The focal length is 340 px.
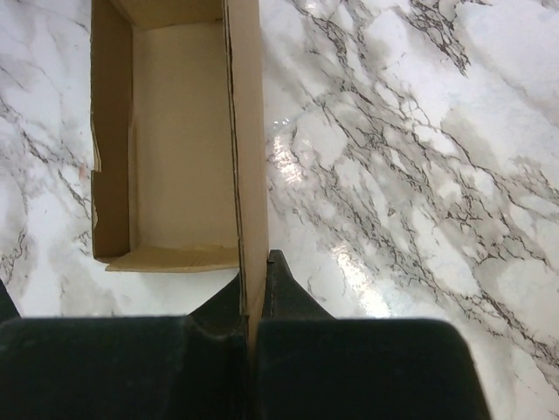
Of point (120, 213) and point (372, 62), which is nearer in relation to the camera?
point (120, 213)

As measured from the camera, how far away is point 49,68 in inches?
10.17

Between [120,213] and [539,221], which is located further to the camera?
[539,221]

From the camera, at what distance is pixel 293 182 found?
0.828 feet

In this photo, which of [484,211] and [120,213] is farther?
[484,211]

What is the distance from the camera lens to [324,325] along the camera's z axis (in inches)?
1.32

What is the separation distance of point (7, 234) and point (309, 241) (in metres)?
0.225

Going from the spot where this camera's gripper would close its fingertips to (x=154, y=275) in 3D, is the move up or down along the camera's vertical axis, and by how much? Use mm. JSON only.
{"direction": "down", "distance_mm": 27}

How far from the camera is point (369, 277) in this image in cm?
24.9

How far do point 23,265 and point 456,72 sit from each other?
13.94 inches

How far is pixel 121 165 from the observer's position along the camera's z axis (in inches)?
9.24

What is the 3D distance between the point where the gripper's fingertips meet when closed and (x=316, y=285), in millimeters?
110

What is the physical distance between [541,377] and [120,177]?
329 mm

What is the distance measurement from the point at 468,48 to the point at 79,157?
304 mm

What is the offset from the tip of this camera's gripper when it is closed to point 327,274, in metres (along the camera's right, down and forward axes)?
(0.040, 0.026, 0.100)

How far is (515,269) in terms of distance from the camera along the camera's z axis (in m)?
0.248

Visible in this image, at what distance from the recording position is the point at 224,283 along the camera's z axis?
0.250 meters

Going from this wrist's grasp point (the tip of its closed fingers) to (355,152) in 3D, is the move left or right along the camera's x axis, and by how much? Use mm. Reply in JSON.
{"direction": "right", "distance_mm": 61}

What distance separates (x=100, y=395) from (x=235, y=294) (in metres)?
0.066

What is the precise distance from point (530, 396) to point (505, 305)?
6.6 cm

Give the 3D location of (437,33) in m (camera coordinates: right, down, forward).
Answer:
(0.117, -0.134, 0.257)

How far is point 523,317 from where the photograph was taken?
0.246 meters

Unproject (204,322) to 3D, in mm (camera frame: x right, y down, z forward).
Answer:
(-17, 24, 74)

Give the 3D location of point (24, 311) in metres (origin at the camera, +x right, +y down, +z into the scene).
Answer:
(-0.190, 0.074, 0.250)

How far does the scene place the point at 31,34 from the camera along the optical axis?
26.0 cm
